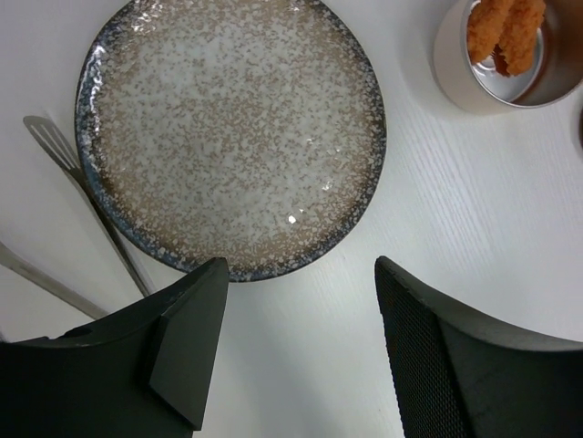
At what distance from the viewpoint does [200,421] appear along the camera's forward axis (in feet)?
0.368

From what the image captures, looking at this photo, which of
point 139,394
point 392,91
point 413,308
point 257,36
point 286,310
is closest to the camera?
point 139,394

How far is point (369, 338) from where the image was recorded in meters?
0.379

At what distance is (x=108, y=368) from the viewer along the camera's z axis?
0.200ft

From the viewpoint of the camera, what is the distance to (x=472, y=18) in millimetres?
295

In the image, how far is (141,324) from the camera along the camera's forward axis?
8.0 cm

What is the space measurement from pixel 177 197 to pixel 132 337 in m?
0.282

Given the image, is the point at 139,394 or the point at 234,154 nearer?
the point at 139,394

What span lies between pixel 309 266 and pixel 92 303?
22.3 centimetres

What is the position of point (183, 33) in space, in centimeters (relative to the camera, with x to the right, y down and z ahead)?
(-10.0, -16.5, 31.3)

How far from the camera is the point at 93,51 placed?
0.987ft

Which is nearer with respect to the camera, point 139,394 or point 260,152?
point 139,394

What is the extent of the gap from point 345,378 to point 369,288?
104 mm

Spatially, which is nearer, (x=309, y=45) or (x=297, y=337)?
(x=309, y=45)

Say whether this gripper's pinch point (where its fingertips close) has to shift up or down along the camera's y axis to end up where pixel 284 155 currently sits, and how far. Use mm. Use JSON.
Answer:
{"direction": "up", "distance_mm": 79}

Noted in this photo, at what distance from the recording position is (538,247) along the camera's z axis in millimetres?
371

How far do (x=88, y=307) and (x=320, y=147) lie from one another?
280 millimetres

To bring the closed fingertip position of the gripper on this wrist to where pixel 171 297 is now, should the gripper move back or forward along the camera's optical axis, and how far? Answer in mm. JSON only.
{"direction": "back", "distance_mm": 50}

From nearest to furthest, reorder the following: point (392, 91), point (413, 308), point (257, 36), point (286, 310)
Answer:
1. point (413, 308)
2. point (257, 36)
3. point (392, 91)
4. point (286, 310)

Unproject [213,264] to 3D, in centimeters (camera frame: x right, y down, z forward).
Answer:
(-3.2, 1.7, 13.7)

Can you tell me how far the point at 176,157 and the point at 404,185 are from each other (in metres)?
0.222

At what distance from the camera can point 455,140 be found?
0.348m

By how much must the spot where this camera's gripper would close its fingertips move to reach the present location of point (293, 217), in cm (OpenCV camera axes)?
(-0.3, -2.1, 19.5)

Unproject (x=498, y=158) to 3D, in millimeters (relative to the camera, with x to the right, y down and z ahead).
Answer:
(203, -61, 353)

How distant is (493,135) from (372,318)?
22.2 centimetres

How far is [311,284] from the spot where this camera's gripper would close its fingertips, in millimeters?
222

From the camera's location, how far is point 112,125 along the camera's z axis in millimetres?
320
